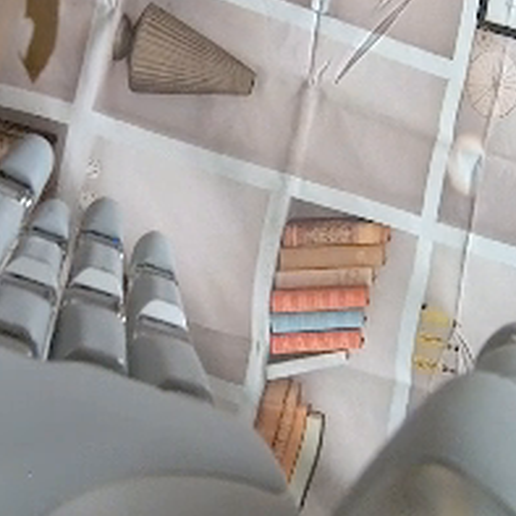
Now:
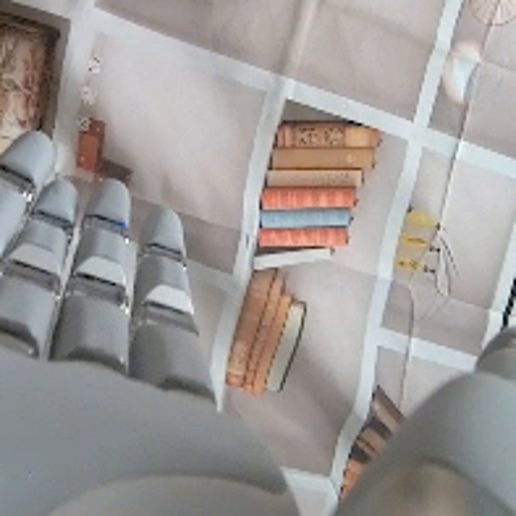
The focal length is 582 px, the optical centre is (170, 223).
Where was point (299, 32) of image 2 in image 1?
[302, 130]
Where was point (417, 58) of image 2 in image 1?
[421, 152]
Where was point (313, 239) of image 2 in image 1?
[326, 343]
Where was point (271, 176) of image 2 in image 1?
[279, 278]
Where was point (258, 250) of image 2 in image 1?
[270, 357]
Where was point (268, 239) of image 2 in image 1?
[280, 346]
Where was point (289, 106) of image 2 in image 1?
[295, 204]
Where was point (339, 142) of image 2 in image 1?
[347, 240]
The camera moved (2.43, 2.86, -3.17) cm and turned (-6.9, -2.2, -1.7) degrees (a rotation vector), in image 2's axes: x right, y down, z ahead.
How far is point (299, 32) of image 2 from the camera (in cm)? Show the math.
Match in image 1: (302, 130)
Lens distortion: small, but non-square pixels can throw off triangulation
Depth ≈ 57.4 cm
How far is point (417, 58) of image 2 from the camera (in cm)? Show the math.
Match in image 1: (421, 152)
Lens distortion: small, but non-square pixels can throw off triangulation
Depth ≈ 58.9 cm
